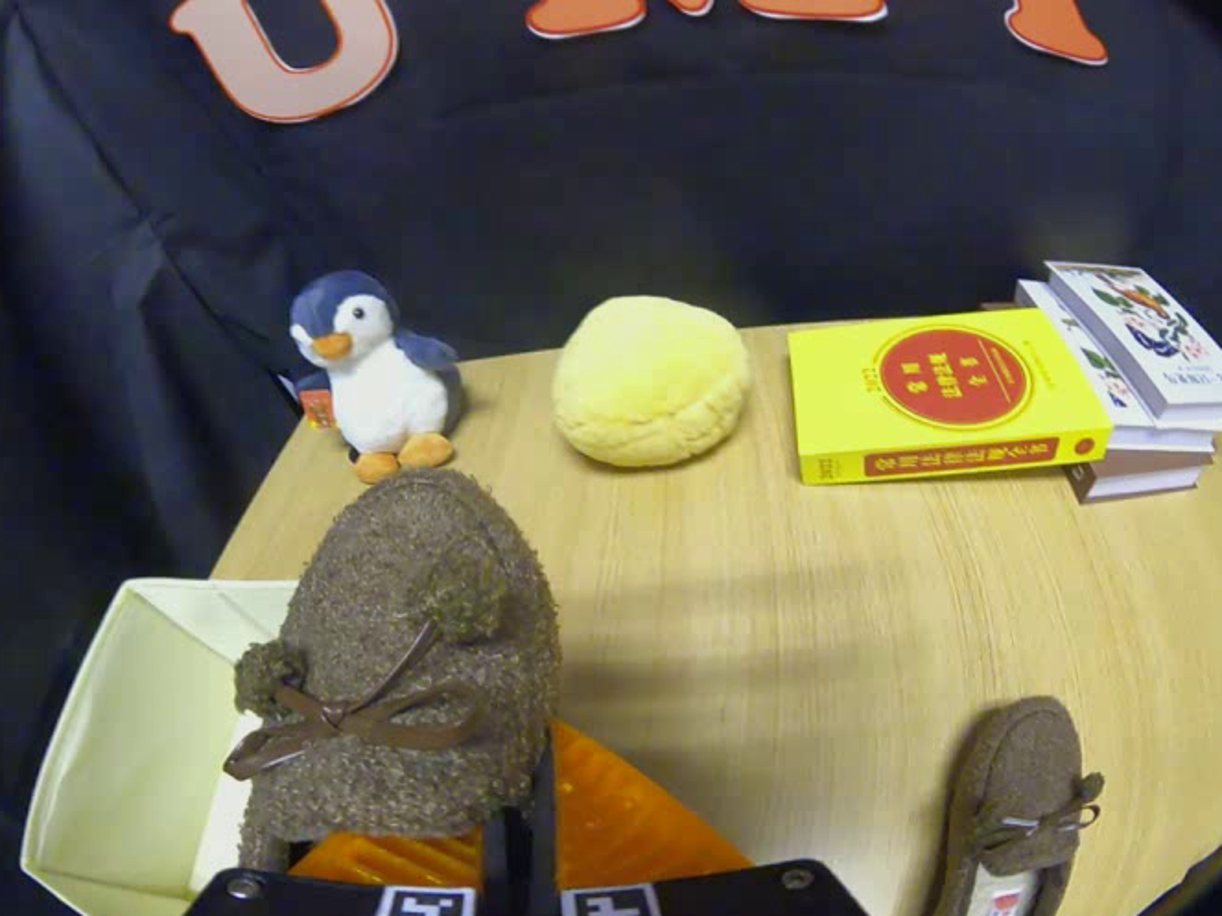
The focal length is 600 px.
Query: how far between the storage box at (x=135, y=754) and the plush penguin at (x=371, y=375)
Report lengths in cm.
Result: 43.0 centimetres
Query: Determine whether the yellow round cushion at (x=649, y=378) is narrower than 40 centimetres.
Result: yep
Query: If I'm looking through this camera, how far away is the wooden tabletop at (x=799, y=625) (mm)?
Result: 372 millimetres
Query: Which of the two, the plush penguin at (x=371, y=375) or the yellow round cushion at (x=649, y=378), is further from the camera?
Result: the plush penguin
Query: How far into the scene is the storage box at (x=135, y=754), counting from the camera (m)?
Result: 0.313 metres
